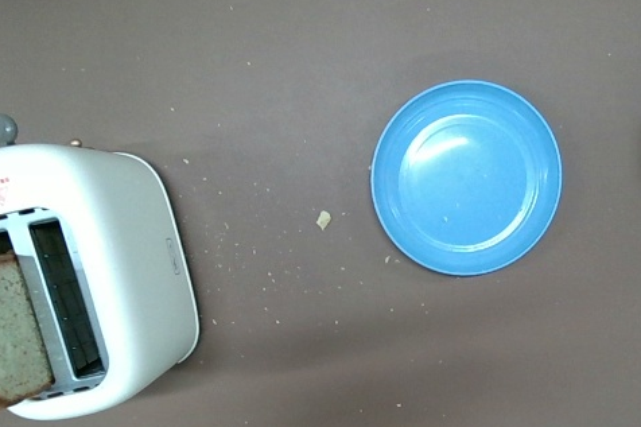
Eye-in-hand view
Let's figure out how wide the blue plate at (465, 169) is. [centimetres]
About 19.7 centimetres across.
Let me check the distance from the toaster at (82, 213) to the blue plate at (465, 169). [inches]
Best guess: 14.2 inches.
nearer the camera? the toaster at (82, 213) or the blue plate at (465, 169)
The toaster, by the look of it.
